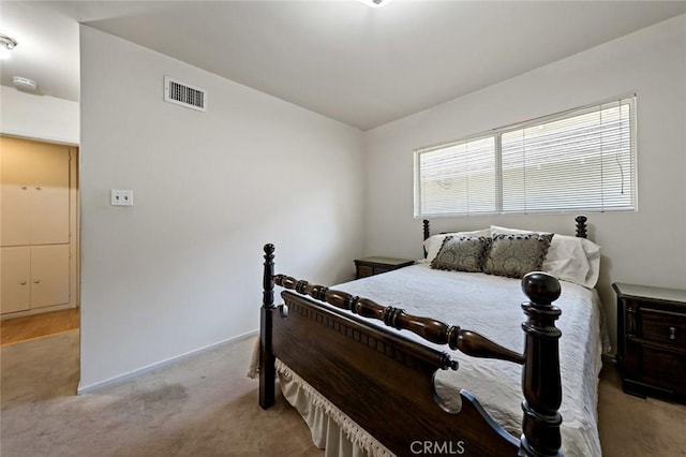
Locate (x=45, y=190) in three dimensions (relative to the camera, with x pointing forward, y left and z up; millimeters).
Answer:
(3287, 3625, 464)

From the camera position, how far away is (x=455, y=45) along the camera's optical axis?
204 centimetres

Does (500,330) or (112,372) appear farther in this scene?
(112,372)

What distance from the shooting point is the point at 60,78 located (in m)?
2.41

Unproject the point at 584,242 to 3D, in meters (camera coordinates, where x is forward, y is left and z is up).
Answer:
(2.04, -1.83, -0.11)

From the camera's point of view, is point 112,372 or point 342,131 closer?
point 112,372

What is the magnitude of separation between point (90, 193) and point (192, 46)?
130 centimetres

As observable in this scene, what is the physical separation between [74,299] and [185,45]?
11.7 feet

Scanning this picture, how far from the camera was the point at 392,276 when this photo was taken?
217cm

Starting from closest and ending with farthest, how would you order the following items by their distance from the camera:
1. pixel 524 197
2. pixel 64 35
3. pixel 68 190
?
pixel 64 35 → pixel 524 197 → pixel 68 190

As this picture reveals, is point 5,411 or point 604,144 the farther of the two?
point 604,144

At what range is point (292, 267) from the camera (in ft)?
9.85

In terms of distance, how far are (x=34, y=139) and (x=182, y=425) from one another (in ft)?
10.1

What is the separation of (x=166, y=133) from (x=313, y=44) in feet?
4.43

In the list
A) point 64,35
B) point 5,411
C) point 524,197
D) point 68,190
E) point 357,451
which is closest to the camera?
point 357,451

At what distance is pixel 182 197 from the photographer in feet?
7.36

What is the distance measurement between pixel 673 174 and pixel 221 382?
11.2 feet

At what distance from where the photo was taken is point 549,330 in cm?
56

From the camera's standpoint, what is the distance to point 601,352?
6.36 feet

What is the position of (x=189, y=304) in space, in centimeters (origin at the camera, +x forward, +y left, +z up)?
(228, 130, -64)

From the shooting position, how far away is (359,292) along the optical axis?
5.60ft

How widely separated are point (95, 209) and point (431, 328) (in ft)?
7.46

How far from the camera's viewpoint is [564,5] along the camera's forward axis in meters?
1.68
